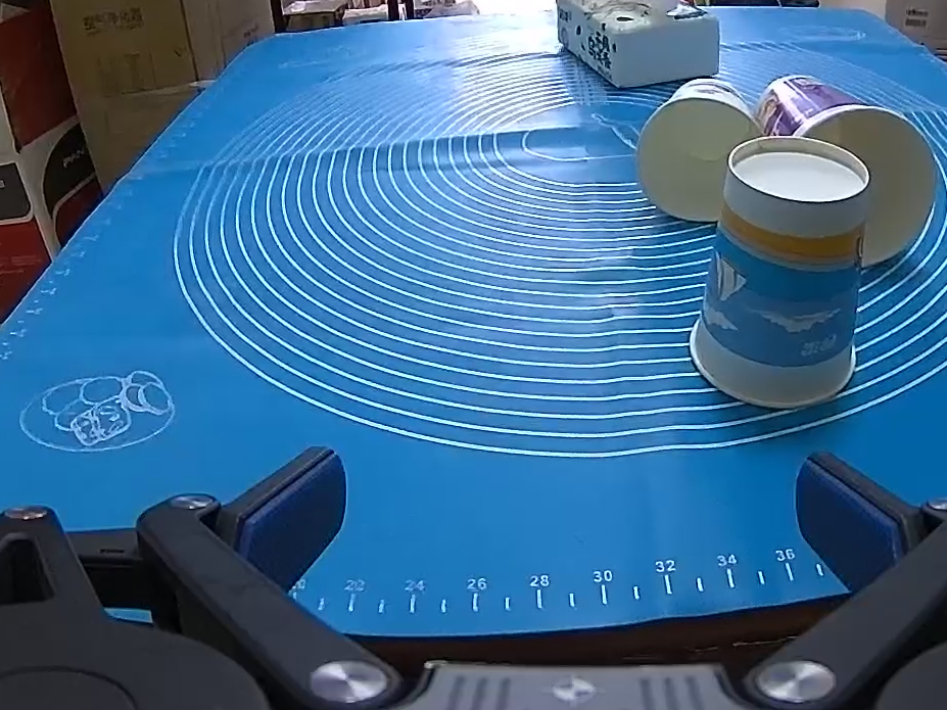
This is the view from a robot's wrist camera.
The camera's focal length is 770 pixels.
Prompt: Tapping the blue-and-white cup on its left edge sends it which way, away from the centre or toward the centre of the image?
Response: Away from the centre

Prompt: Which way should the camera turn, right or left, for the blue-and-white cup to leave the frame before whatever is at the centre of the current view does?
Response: Left

